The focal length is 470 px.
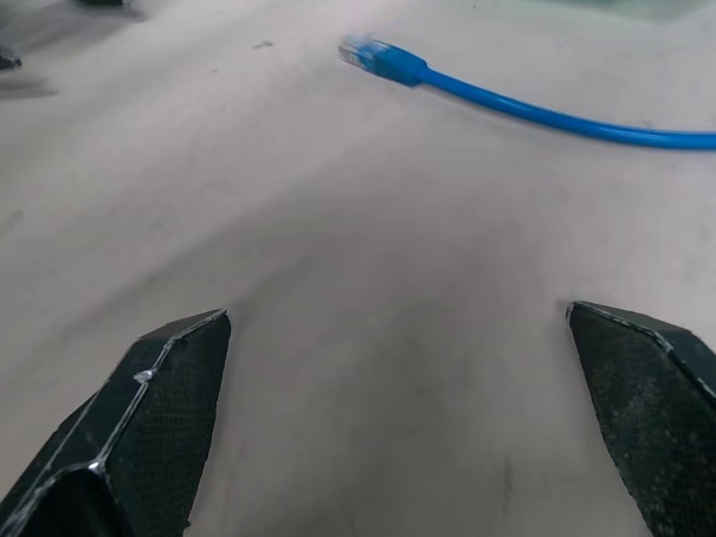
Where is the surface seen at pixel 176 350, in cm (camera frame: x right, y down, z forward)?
(-2.9, 1.3, 7.4)

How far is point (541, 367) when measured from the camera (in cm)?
9.6

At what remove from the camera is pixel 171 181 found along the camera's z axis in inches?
5.73

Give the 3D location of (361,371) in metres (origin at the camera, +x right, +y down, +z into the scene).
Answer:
(0.001, 0.022, 0.098)

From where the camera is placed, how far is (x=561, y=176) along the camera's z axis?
125mm

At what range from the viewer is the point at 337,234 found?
12.2 cm

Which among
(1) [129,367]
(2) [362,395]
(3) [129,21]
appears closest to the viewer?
(1) [129,367]

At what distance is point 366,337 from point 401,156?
0.061 m

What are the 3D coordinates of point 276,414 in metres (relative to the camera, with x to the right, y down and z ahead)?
(-0.016, 0.030, 0.094)

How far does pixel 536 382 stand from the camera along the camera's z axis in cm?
9.4

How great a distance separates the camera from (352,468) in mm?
86

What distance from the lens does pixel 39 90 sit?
0.193m

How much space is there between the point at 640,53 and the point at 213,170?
0.141 meters

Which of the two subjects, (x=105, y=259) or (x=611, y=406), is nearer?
(x=611, y=406)

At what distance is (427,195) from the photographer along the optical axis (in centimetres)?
12.7

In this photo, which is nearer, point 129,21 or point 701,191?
point 701,191

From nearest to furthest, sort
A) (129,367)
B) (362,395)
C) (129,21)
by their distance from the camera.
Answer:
(129,367), (362,395), (129,21)

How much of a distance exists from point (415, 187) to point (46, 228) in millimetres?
110

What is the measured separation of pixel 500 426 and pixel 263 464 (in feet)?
0.150

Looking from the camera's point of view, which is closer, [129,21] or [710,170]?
[710,170]

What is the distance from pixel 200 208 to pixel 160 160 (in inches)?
1.25

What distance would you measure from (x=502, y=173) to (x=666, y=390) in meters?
0.075

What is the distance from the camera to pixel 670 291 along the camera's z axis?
0.333 ft
